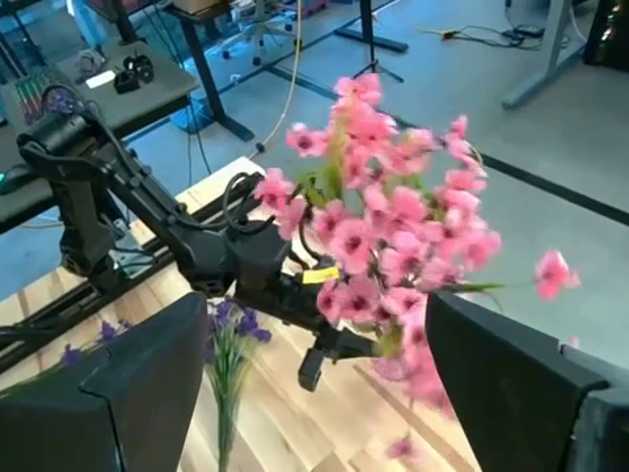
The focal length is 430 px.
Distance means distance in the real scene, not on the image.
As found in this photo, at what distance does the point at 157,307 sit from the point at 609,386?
77.0 centimetres

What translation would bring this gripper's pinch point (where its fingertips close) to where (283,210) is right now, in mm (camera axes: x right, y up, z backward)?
(-30, 41, -261)

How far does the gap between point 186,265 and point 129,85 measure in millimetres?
782

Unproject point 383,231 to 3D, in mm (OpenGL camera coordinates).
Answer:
(51, 3, -329)

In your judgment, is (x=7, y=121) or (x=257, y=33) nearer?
(x=7, y=121)

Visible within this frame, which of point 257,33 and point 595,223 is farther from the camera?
point 257,33

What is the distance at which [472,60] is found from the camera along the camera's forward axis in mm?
2877

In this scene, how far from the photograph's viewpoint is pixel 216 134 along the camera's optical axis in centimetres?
277.8

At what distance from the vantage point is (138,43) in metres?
1.277

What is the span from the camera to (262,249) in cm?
46.5

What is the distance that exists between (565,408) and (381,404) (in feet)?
1.817

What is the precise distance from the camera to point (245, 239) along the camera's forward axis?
0.475 metres

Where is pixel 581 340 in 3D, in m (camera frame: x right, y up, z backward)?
(0.886, -0.348, -1.480)

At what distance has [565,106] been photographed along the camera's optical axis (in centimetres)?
237.8

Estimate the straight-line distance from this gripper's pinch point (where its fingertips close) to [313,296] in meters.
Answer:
0.390

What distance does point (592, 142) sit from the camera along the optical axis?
2145 millimetres

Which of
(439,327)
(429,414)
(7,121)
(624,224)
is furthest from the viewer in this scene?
(624,224)

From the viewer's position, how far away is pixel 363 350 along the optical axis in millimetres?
496

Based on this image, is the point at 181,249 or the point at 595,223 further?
the point at 595,223

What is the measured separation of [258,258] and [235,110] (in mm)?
2731

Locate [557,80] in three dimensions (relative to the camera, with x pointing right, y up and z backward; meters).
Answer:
(1.397, 0.898, -2.555)

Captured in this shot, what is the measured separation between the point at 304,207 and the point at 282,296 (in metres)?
0.176

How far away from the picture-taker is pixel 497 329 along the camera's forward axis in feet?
0.276

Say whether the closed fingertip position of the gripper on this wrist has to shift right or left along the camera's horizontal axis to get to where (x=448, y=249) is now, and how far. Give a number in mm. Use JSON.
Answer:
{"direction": "right", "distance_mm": 99}

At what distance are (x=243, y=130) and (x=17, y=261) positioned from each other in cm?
150.7

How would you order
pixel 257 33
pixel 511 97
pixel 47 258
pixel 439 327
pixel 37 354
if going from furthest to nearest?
pixel 257 33 > pixel 511 97 > pixel 47 258 > pixel 37 354 > pixel 439 327

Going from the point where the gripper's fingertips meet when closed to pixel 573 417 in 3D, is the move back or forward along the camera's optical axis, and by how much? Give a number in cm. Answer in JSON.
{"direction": "back", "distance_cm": 4.7}
